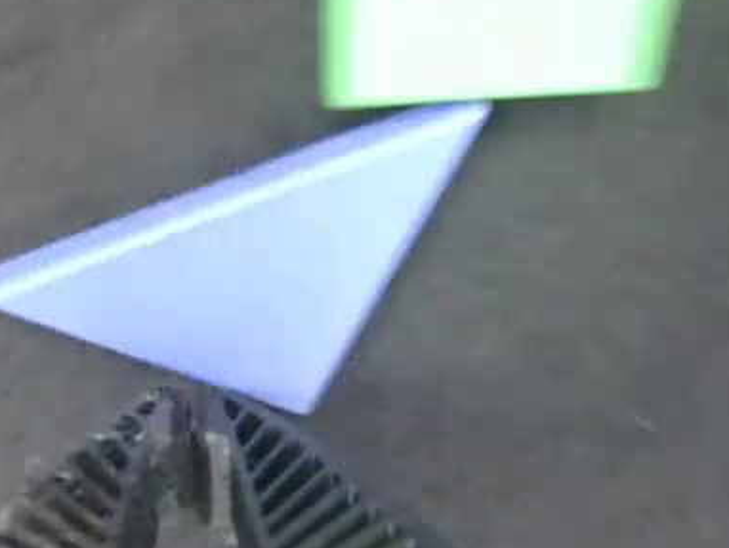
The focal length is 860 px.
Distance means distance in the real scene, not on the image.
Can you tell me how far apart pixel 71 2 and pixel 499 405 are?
0.275ft

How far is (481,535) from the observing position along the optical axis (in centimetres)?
14.5

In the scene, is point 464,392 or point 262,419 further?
point 464,392

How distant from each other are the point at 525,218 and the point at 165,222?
5.0cm

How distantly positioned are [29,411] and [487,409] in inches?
2.73

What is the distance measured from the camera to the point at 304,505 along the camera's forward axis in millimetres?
99

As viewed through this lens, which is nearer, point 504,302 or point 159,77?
point 159,77

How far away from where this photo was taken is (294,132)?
114 millimetres

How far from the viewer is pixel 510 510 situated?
14.4 cm

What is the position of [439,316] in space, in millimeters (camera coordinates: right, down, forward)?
(11, 6, 128)

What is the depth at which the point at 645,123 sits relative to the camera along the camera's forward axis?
0.400ft

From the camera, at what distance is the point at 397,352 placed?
13.0 centimetres

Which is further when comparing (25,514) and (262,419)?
(262,419)

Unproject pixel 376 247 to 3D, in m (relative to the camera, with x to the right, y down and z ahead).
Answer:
(0.002, -0.003, 0.113)

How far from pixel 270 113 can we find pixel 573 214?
4.5 centimetres

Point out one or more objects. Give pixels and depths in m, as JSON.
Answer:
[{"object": "blue triangle", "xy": [233, 291], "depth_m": 0.112}]

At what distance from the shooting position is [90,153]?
0.363 ft

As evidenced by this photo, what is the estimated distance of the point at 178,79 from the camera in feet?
0.358
